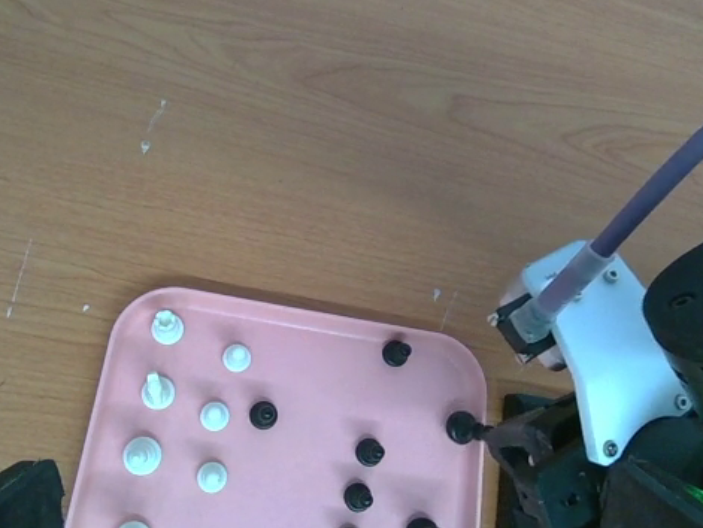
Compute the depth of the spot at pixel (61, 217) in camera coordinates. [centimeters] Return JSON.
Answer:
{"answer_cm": 33.5}
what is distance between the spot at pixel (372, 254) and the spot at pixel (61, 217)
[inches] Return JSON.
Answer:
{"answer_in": 7.4}
